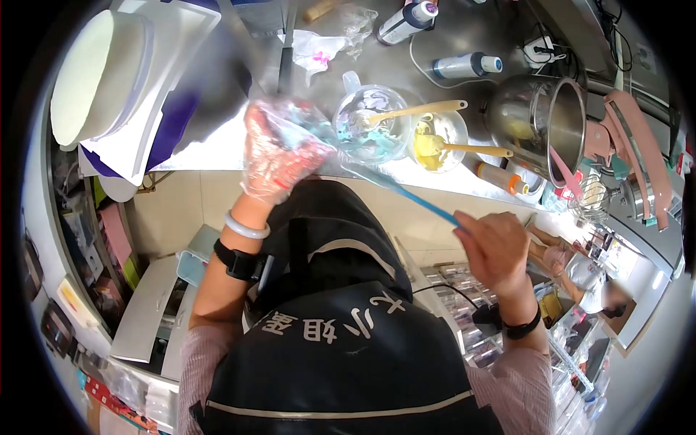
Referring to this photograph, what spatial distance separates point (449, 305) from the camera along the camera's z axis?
54.81 inches

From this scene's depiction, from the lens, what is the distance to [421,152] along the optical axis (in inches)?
15.78

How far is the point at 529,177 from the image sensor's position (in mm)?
522

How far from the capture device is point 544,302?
5.337 feet

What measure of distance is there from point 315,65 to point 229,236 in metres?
0.285

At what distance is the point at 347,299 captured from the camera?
9.09 inches

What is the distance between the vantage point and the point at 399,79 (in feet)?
1.152

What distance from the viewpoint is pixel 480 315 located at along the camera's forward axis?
0.287m

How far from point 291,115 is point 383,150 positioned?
19.2cm

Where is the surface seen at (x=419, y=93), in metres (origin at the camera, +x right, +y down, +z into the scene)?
(0.115, -0.252, 0.371)

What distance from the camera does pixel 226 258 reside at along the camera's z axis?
0.244 metres

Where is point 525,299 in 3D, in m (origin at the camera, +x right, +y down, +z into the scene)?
(0.210, 0.097, 0.215)

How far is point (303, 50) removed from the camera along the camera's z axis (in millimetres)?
253

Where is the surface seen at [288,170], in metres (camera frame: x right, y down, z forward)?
(-0.077, -0.056, 0.223)
